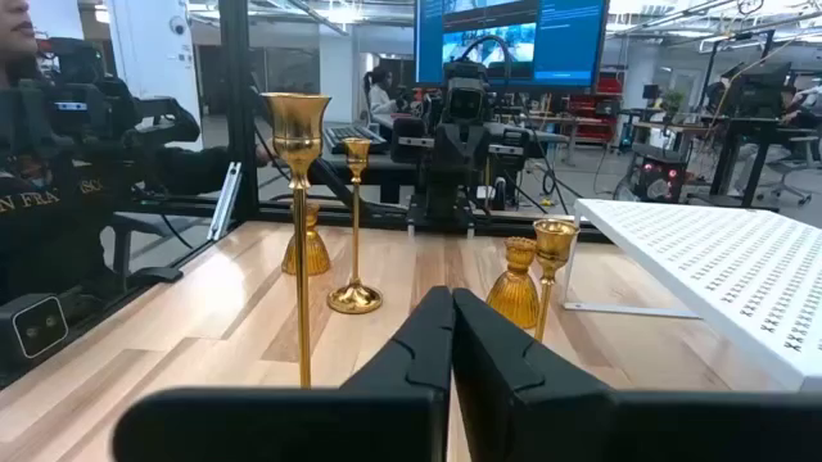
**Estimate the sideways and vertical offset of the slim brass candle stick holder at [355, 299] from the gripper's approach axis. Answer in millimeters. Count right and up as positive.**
(-78, -190)

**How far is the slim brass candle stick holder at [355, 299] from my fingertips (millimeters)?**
393

